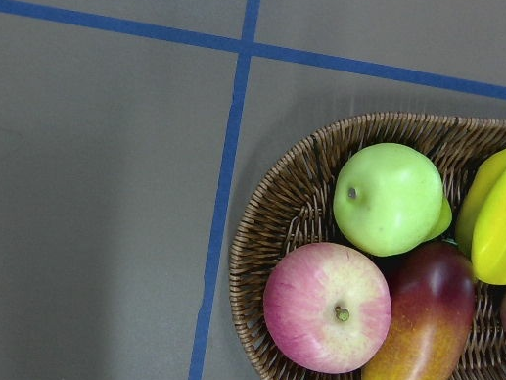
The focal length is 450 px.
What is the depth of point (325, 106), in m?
0.35
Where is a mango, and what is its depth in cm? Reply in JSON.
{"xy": [419, 326], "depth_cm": 29.7}
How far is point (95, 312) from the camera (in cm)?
34.4
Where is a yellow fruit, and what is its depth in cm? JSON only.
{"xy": [499, 213], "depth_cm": 30.1}
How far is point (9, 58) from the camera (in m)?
0.33
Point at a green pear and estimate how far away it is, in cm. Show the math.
Position in the image: (389, 200)
Edge pixels: (388, 143), (388, 256)
Apparent size = 256 - 143 = 113 px
Real size ~ 7.5 cm
Depth = focal length * real size / apparent size = 450 * 7.5 / 113 = 29.9 cm
